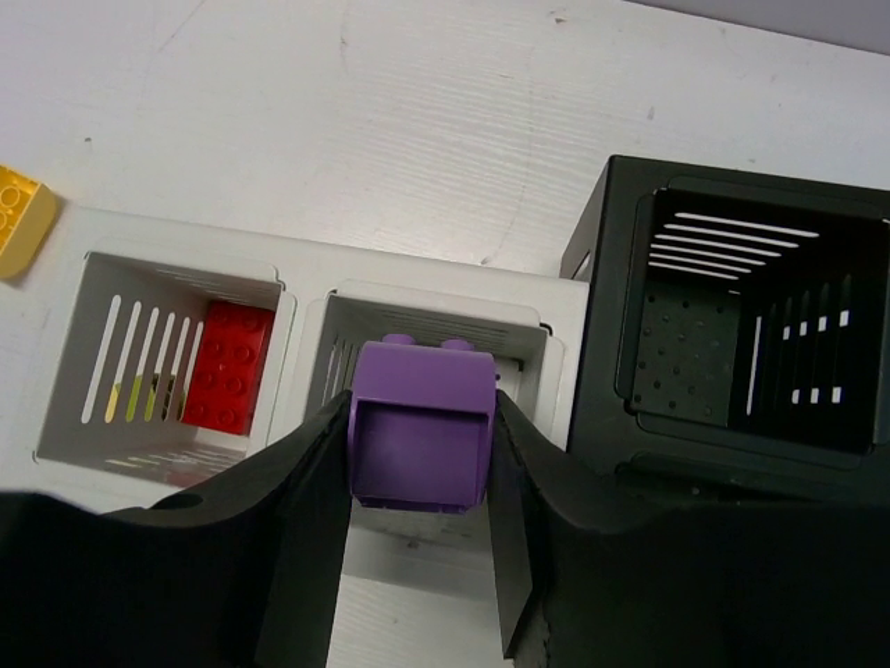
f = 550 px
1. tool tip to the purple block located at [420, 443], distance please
approx. 22 millimeters
